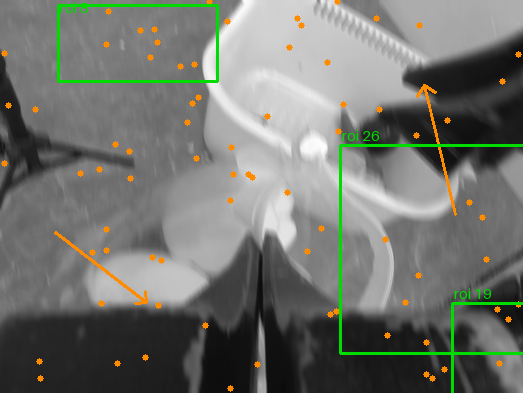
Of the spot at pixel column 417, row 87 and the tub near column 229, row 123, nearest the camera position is the spot at pixel column 417, row 87.
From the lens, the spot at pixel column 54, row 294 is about 14.3 inches away.
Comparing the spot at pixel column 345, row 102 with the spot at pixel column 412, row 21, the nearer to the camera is the spot at pixel column 345, row 102.
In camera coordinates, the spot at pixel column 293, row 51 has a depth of 22.3 inches.
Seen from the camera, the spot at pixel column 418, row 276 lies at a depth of 20.9 inches.
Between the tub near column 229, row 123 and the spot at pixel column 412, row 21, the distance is 26.9 inches.
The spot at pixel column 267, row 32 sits 21.0 inches from the camera.
